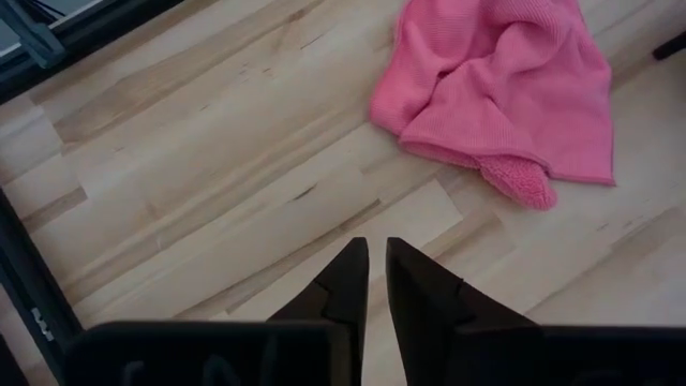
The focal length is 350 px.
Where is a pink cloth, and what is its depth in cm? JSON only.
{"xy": [491, 98], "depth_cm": 27.3}
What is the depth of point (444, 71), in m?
0.28
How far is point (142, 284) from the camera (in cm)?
27.7
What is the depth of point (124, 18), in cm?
29.0
